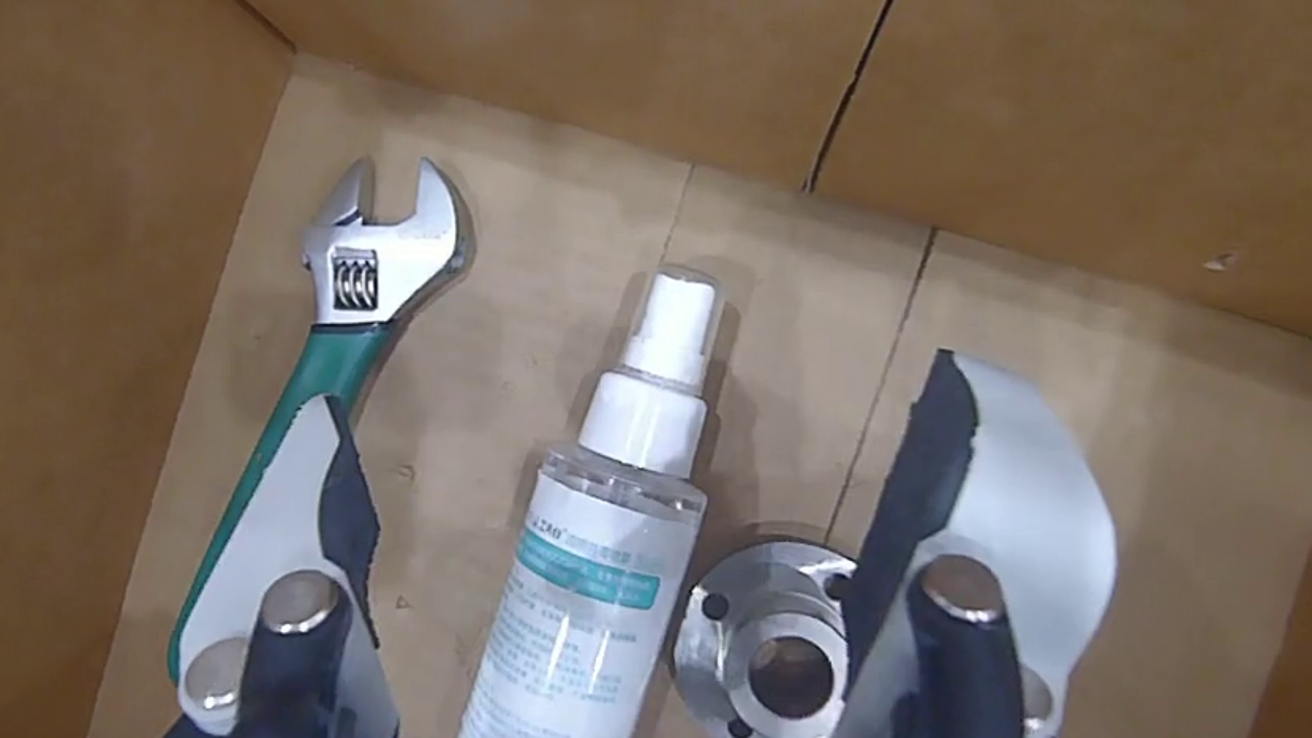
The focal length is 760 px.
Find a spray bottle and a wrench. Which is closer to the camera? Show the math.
Spray bottle: pixel (603, 558), depth ≈ 15.5 cm
Wrench: pixel (370, 274), depth ≈ 19.0 cm
Depths: 15.5 < 19.0
Answer: spray bottle
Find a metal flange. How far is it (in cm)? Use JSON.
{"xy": [757, 656], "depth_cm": 16.9}
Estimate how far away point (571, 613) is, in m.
0.156
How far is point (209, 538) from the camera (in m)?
0.205
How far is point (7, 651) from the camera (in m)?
0.169
